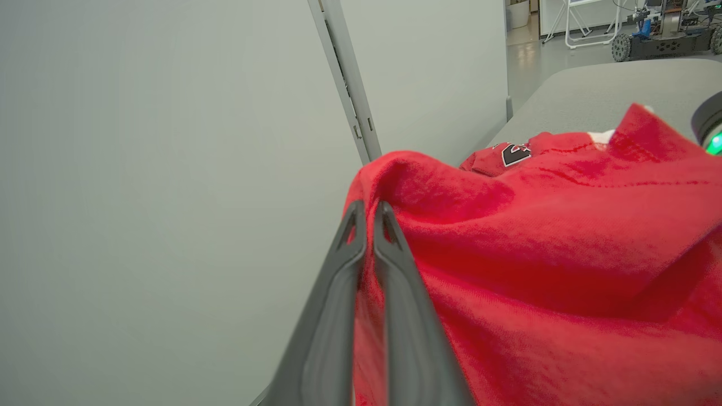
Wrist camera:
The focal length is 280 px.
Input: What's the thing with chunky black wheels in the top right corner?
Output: A small wheeled robot
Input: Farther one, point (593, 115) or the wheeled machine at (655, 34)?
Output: The wheeled machine at (655, 34)
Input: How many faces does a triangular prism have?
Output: Five faces
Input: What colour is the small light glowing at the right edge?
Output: The small light at the right edge is green.
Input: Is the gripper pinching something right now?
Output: Yes, some fabric
